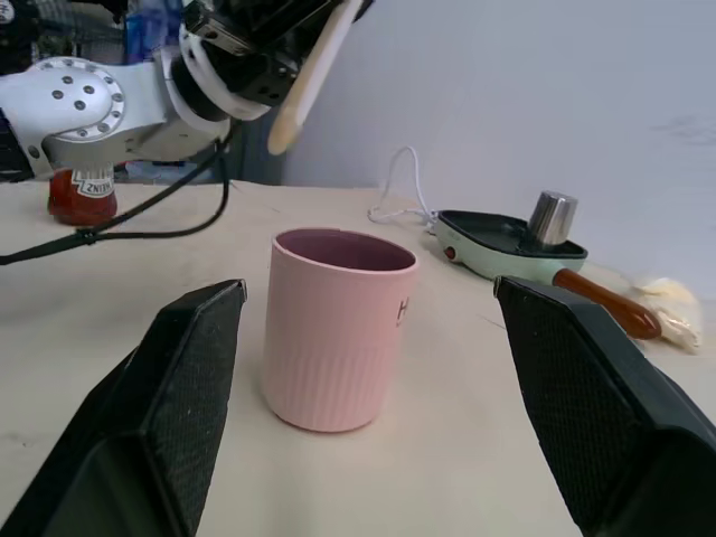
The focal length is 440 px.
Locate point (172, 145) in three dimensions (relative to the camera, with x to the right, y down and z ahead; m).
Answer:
(-0.120, -0.081, 0.293)

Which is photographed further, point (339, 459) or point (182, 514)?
point (339, 459)

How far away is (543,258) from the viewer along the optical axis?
1.745ft

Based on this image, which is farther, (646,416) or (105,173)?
(105,173)

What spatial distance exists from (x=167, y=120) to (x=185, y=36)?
53 millimetres

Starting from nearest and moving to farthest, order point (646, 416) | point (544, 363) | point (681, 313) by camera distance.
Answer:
point (646, 416)
point (544, 363)
point (681, 313)

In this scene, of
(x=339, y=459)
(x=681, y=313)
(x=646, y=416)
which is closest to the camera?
(x=646, y=416)

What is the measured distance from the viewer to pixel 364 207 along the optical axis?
2.678ft

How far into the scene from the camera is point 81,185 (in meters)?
0.467

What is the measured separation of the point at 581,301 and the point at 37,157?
0.296 m

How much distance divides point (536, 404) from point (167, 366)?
0.065m

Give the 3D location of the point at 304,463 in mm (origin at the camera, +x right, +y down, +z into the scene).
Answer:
(-24, 98, 218)

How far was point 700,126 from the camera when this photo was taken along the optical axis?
62.4 centimetres

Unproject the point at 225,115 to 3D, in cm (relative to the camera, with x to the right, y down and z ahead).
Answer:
(-8.1, -9.6, 28.0)

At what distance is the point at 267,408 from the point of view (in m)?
0.253

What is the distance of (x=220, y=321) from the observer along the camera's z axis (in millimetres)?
84

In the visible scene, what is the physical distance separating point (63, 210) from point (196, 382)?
49.5cm

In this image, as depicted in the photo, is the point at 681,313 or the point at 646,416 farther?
the point at 681,313

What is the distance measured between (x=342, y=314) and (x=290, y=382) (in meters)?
0.052

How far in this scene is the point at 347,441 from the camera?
23.9 cm

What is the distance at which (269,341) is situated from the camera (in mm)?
248

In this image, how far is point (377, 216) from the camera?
0.772m

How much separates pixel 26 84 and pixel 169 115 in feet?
0.250
